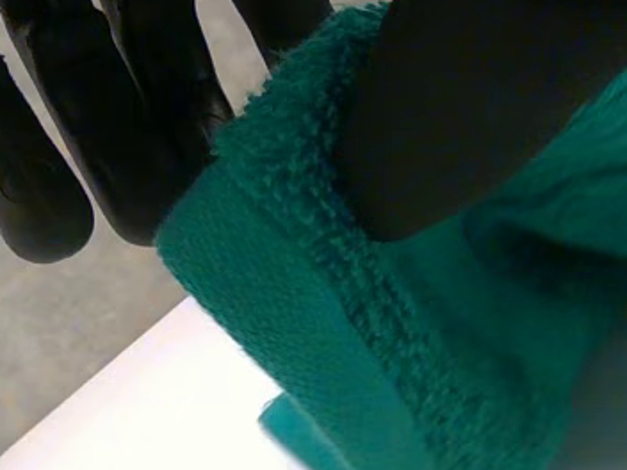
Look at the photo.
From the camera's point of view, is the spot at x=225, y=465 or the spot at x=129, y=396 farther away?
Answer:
The spot at x=129, y=396 is deeper.
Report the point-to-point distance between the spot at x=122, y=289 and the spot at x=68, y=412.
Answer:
Best guess: 12.5 cm.
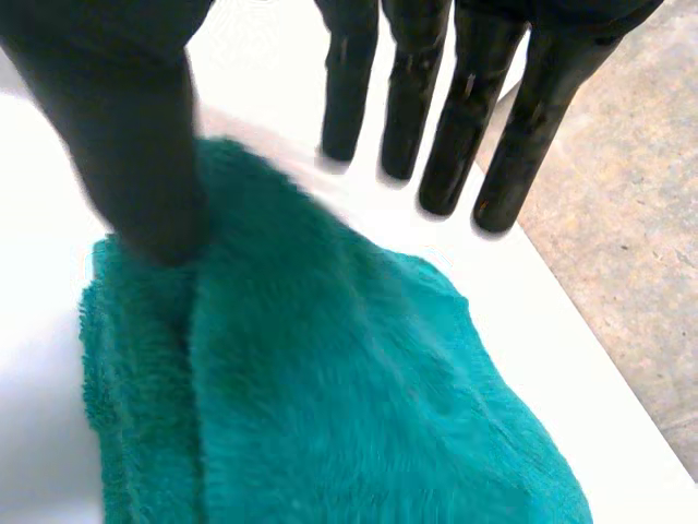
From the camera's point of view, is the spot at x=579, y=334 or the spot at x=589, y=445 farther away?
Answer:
The spot at x=579, y=334 is deeper.
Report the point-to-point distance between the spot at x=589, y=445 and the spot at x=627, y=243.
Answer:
Best guess: 33.8 cm.
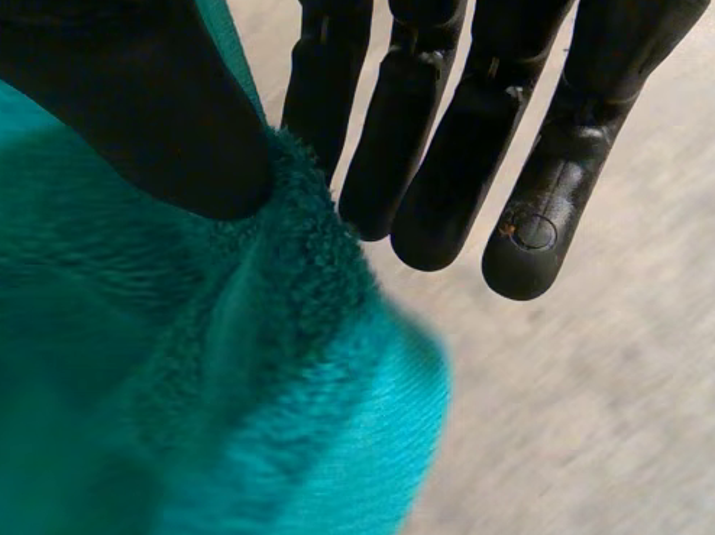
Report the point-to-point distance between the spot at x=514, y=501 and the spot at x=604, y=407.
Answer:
Best guess: 11.6 cm.
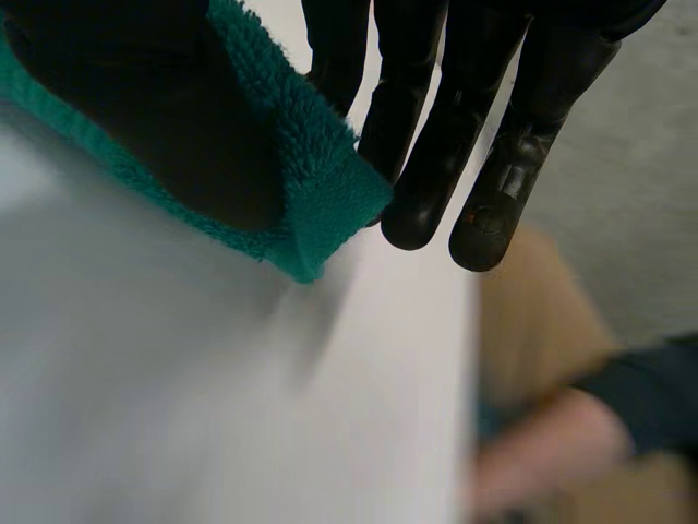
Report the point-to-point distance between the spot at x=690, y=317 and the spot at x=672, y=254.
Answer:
Best guess: 14.5 cm.
